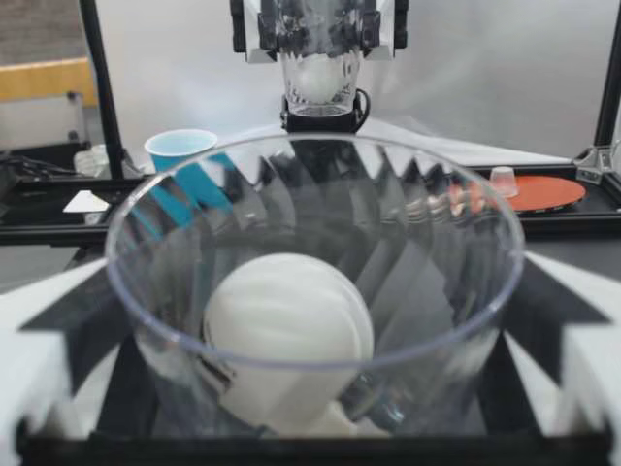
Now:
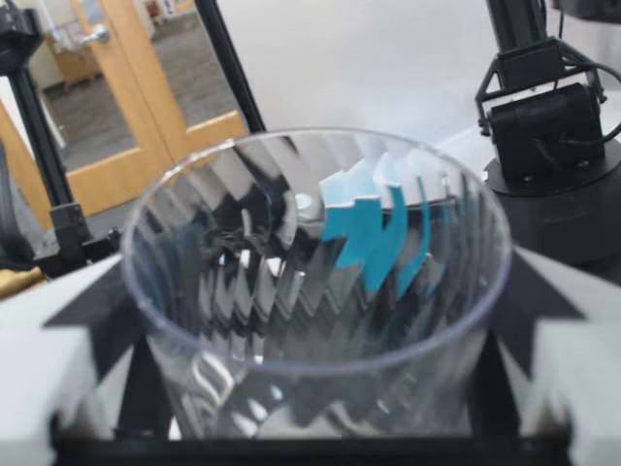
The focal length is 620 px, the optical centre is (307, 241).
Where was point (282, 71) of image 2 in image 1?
[131, 41]
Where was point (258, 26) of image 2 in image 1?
[118, 0]
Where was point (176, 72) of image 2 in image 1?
out of view
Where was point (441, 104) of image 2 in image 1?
[252, 99]
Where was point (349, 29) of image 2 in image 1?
[192, 22]
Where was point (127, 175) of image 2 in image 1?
out of view
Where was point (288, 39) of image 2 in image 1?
[141, 16]
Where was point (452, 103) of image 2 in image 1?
[261, 100]
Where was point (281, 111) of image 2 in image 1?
[124, 73]
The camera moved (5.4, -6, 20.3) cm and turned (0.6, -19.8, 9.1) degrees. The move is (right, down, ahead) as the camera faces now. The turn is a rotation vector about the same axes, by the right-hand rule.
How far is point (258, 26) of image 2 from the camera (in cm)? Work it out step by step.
In image 1: (118, 0)
Lens distortion: small
With the camera's turn undone = (118, 0) rotated by (-0.6, 19.8, -9.1) degrees = (304, 34)
Shift in x = 304 - 258 = 46 px
Pixels from centre = 304 - 307 = -3 px
Depth = (focal length * move right - pixels from centre * move ahead) / shift = (620 * 5.4 - (-3) * 20.3) / 46 = (3348 - (-60.9)) / 46 = 3408.9 / 46 = 74.1 cm
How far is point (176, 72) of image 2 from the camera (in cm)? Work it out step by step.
In image 1: out of view, so can't triangulate
Depth by eye ≈ 430.8 cm
